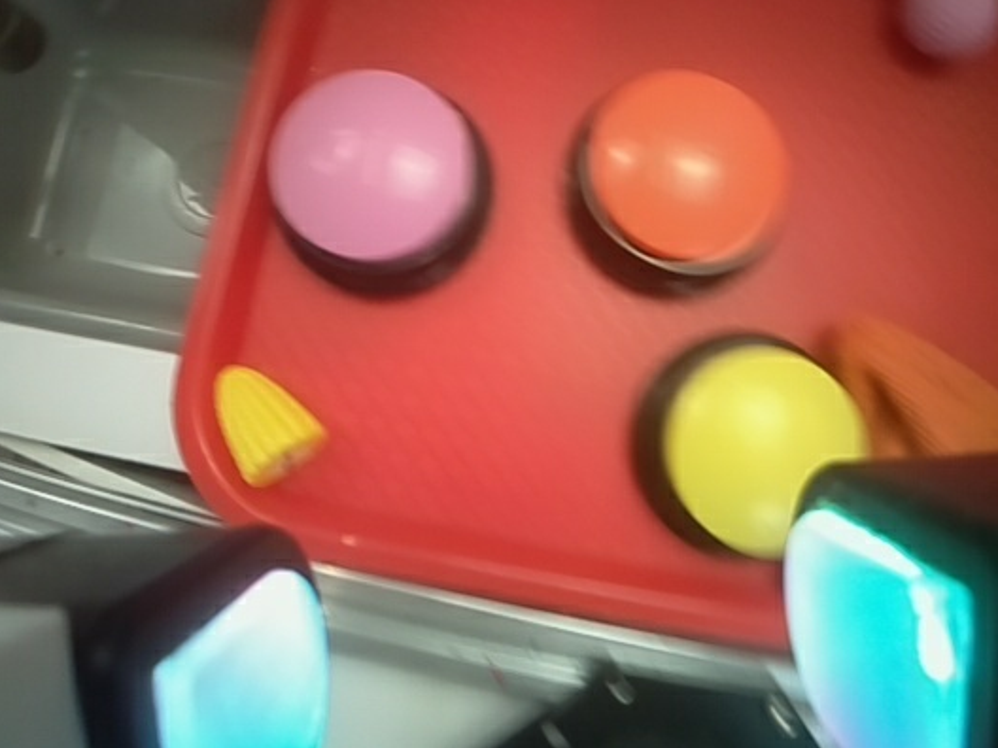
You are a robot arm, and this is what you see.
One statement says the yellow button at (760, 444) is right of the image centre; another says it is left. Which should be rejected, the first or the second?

the second

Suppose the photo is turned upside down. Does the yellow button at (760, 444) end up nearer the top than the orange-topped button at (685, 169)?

yes

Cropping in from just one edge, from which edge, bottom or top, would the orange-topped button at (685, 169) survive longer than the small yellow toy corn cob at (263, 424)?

bottom

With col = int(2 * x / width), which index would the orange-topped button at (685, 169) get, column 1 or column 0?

column 1

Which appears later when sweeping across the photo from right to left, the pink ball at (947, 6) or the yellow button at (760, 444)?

the yellow button

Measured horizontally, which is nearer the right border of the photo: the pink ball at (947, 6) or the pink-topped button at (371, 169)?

the pink ball

